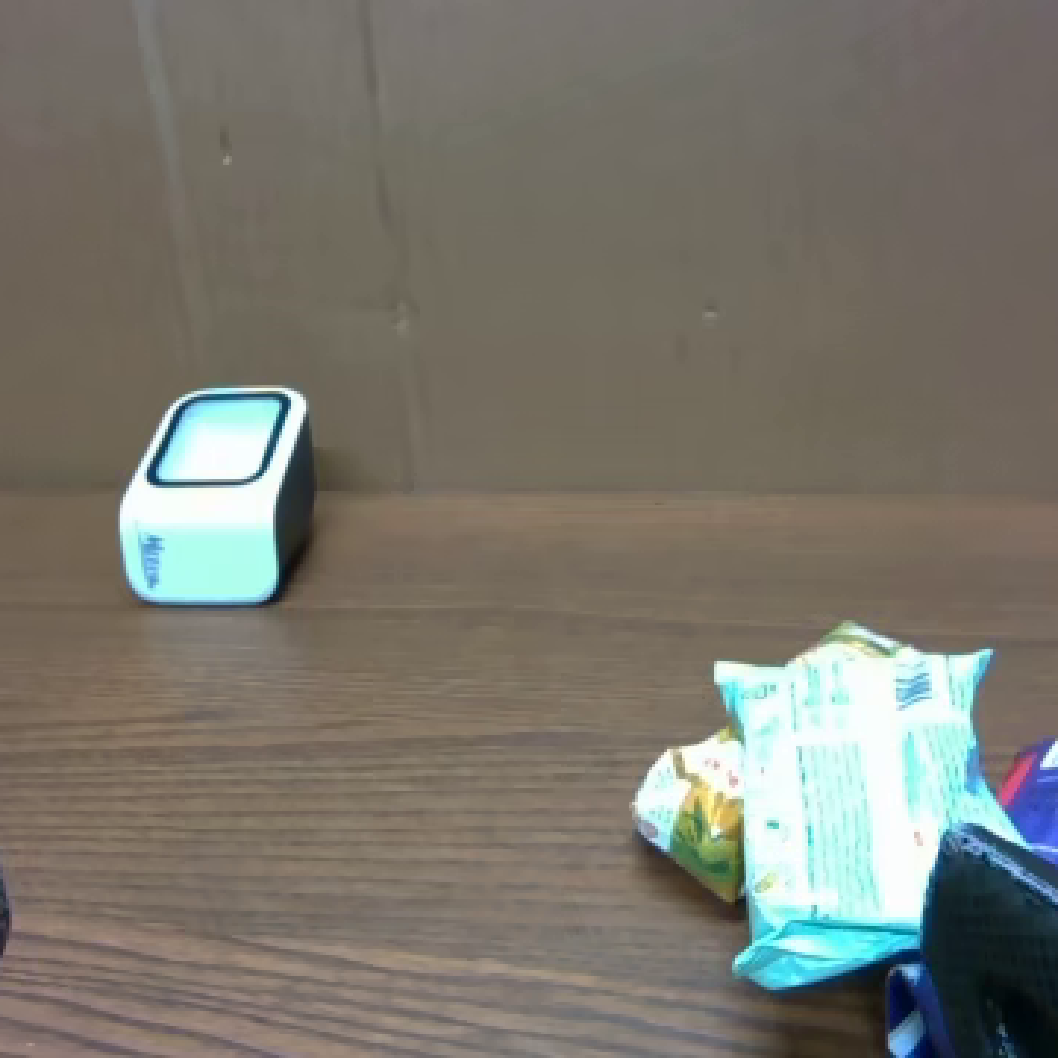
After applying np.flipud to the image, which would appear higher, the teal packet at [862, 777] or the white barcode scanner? the teal packet
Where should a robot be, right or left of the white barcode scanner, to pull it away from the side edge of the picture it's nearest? right
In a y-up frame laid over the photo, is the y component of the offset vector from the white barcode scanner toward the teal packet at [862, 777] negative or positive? negative
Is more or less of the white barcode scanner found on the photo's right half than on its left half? less
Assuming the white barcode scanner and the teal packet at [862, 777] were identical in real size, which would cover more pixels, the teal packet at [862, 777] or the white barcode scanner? the teal packet
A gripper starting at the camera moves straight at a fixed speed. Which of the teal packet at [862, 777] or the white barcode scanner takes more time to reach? the white barcode scanner
